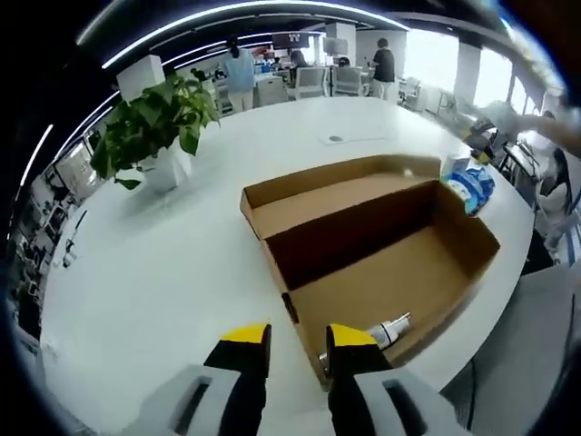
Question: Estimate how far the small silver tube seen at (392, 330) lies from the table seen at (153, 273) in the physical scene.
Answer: ~0.389m

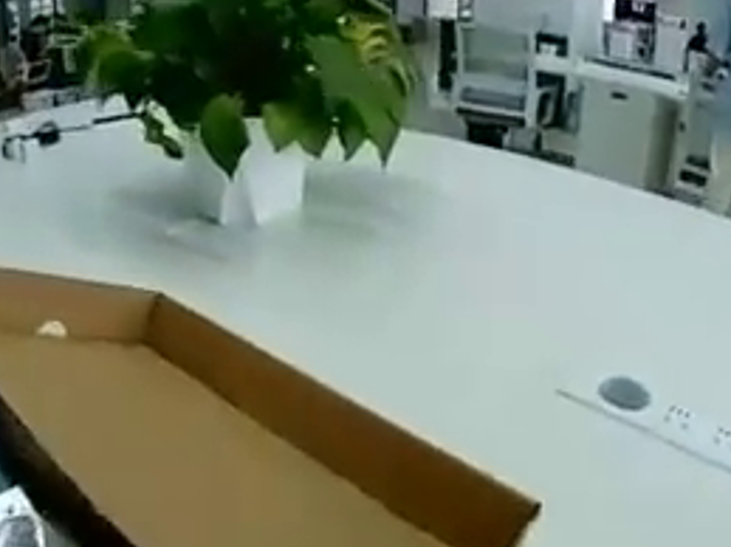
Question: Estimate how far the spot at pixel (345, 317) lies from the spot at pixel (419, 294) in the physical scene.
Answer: ~0.078m

